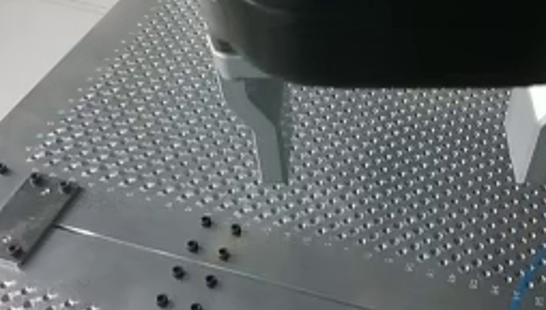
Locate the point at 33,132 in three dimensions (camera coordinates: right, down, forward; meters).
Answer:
(-0.247, -0.024, 0.718)

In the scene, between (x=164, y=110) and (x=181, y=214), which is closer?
(x=181, y=214)

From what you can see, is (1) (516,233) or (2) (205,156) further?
(2) (205,156)

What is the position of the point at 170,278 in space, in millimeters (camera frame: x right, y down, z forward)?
(-88, 108, 590)

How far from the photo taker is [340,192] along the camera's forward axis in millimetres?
662

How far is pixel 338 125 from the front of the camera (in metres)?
0.733

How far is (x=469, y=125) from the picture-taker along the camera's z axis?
2.411 ft

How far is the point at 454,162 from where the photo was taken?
0.693 metres

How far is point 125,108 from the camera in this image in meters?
0.748

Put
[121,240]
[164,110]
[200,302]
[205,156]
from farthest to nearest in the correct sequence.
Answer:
[164,110]
[205,156]
[121,240]
[200,302]

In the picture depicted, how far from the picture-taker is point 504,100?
0.769 m

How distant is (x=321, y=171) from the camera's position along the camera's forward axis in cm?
68.3

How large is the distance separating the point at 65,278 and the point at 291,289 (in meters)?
0.193

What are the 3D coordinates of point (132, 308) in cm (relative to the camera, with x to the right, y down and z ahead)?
(-11.7, 12.9, 56.9)

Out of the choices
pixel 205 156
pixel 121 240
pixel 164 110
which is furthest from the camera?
pixel 164 110

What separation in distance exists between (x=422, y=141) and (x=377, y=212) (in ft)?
0.396

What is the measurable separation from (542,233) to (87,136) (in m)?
0.479

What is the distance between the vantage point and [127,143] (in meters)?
0.710

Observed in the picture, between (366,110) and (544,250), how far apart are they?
25.4 centimetres

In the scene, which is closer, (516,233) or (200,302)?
(200,302)

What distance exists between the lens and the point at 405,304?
56.9 centimetres

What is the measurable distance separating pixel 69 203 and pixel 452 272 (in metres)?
0.366

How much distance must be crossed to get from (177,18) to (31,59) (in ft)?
3.868
